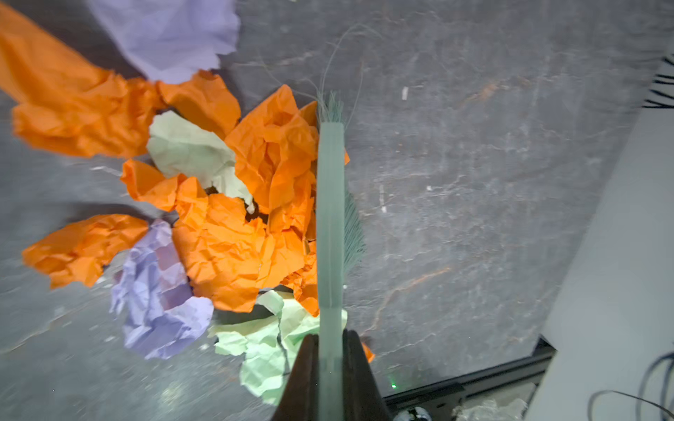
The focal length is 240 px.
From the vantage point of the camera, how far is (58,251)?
0.13m

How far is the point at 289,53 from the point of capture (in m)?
0.15

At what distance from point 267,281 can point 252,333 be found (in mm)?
57

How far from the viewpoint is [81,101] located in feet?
0.36

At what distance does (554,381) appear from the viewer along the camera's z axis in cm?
42.6

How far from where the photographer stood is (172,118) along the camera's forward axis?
12.9 cm

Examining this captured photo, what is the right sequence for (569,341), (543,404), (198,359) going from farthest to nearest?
(543,404)
(569,341)
(198,359)

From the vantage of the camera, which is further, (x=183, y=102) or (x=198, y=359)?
(x=198, y=359)

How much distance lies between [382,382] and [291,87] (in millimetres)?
313

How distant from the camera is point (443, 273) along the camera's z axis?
0.872ft

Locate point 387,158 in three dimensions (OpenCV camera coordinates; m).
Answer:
(0.041, -0.041, 0.198)

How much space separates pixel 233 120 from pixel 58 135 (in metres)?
0.08

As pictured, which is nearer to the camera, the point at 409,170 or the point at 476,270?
the point at 409,170

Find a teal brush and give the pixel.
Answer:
(330, 218)

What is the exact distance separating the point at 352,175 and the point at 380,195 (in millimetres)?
32

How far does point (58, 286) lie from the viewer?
0.14m

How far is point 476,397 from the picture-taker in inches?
14.55

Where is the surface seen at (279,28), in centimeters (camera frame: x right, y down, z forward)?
(-3.6, -10.6, 14.5)
